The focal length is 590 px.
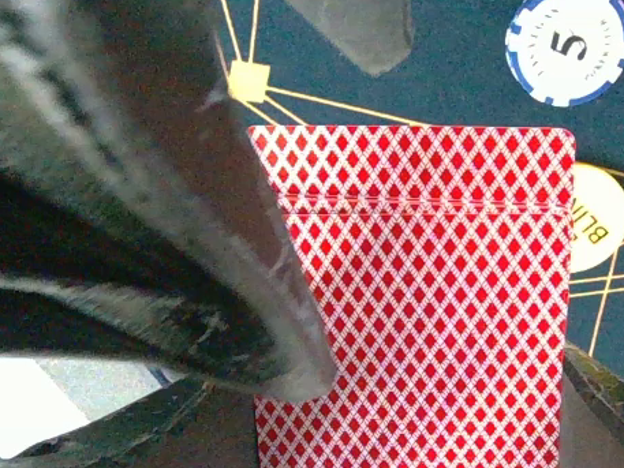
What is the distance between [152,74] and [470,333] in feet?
0.27

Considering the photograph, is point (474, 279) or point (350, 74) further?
point (350, 74)

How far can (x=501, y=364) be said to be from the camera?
0.11 meters

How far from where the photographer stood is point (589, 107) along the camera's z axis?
0.23 metres

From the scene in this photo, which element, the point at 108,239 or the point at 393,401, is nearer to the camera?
the point at 108,239

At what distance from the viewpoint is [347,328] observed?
113 mm

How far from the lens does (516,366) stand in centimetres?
10.6

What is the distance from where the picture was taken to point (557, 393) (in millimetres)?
108

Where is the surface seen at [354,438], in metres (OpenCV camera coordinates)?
(0.008, 0.040, 0.114)

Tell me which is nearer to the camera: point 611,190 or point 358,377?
point 358,377

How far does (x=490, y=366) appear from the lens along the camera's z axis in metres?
0.11

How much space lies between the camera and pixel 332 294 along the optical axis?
11.3 centimetres

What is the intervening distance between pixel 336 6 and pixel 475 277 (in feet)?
0.25

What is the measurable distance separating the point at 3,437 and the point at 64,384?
7.2 cm

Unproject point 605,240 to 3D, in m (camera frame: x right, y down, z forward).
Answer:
(0.129, 0.003, 0.242)

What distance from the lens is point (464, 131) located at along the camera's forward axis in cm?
10.5

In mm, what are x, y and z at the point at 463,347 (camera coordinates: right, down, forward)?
(29, 21, 107)

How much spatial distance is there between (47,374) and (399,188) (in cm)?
30.1

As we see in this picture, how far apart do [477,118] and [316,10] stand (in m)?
0.12

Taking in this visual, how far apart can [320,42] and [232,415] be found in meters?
0.17

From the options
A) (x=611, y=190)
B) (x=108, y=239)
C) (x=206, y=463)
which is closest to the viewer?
(x=108, y=239)

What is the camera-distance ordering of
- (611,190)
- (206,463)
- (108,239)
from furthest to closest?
(611,190)
(206,463)
(108,239)

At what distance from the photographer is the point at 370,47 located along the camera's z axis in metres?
0.15
